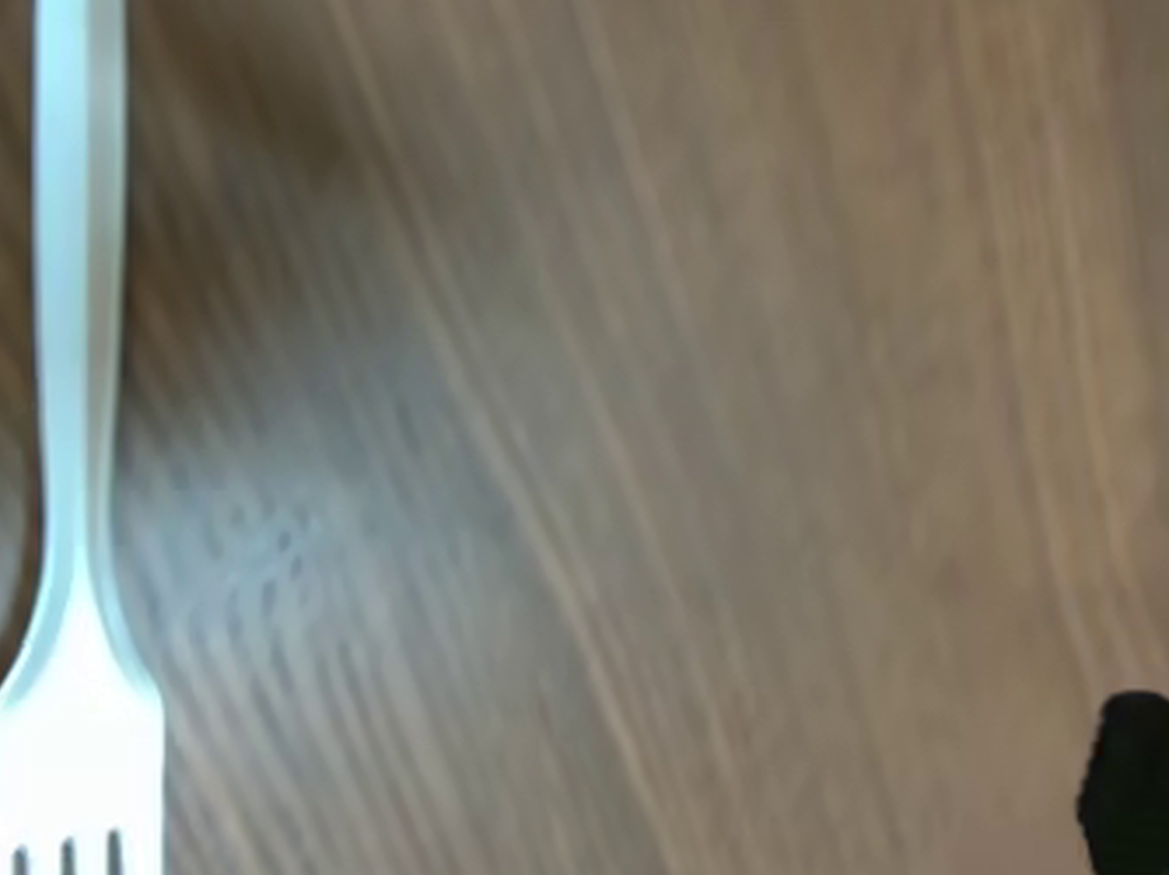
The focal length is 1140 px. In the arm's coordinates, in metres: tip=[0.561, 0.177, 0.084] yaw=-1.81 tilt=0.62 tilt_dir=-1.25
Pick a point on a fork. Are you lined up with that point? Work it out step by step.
Fork: pixel (71, 719)
Spot straight below the gripper: (227, 474)
Gap right in the image: about -0.023 m
Gap up in the image: about -0.032 m
Image right, in the arm's axes = (cos(yaw), sin(yaw)) = (cos(-1.81), sin(-1.81)) = (-0.237, -0.972)
Image up, in the arm's axes = (-sin(yaw), cos(yaw)) = (0.972, -0.237)
Move = gap right * image right + gap up * image up = -0.023 * (-0.237, -0.972) + (-0.032) * (0.972, -0.237) = (-0.026, 0.030) m
New position = tip + move = (0.561, 0.177) + (-0.026, 0.030) = (0.535, 0.207) m
Distance to move = sqrt((-0.026)^2 + 0.030^2) = 0.040 m
Lined up (within 0.02 m)? 0.040 >= 0.02, so no
